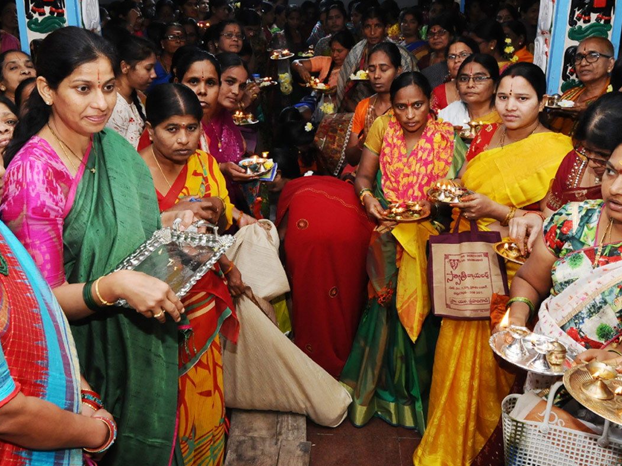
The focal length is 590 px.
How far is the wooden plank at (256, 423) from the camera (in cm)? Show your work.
Edge pixels: (230, 422), (277, 425)
Real size ≈ 24.9 cm
Size in pixels = √((277 − 230)² + (425 − 422)²) = 47 px
Distance = focal length × real size / size in pixels = 590 × 24.9 / 47 = 312.6 cm
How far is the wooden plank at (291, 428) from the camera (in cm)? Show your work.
Edge pixels: (277, 427), (306, 426)
Real size ≈ 15.3 cm
Size in pixels = √((306 − 277)² + (427 − 426)²) = 29 px
Distance = focal length × real size / size in pixels = 590 × 15.3 / 29 = 311.3 cm
